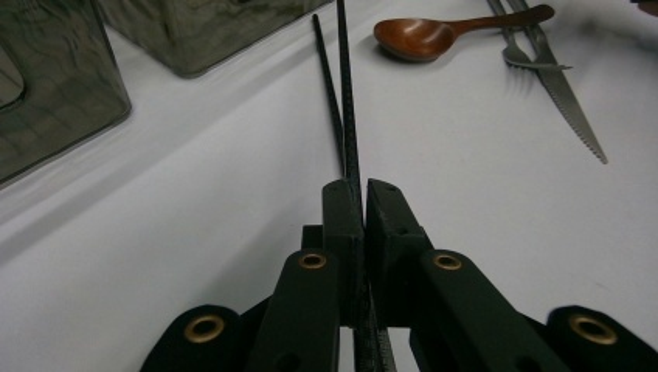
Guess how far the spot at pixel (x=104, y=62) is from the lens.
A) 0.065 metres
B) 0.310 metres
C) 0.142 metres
C) 0.142 metres
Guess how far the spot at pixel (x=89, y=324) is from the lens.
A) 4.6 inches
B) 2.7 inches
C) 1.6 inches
A) 4.6 inches
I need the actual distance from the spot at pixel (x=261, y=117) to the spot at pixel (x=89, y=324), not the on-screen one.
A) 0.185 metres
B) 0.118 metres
B) 0.118 metres
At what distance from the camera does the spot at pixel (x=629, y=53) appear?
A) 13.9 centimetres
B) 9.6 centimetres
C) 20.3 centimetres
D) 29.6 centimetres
D) 29.6 centimetres
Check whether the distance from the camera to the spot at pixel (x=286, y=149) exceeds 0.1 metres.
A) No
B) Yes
B) Yes
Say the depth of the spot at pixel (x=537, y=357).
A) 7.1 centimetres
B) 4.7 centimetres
B) 4.7 centimetres
